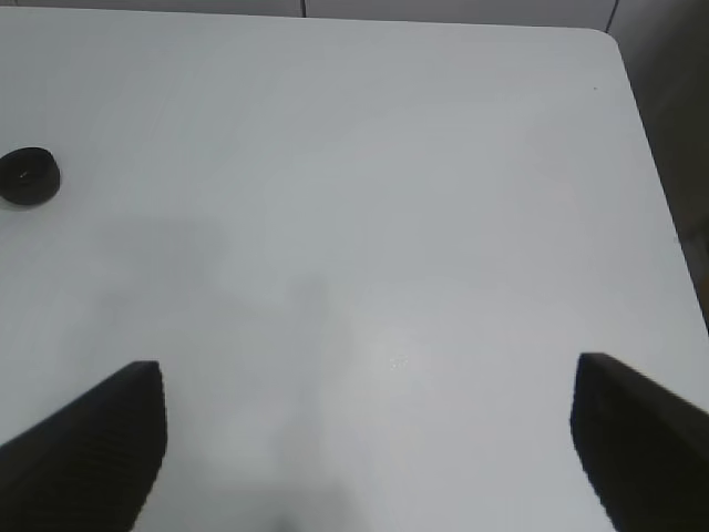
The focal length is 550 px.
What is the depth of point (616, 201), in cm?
55.0
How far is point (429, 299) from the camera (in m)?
0.466
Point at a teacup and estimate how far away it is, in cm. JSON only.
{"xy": [28, 177], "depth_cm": 50.1}
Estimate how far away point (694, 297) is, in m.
0.485
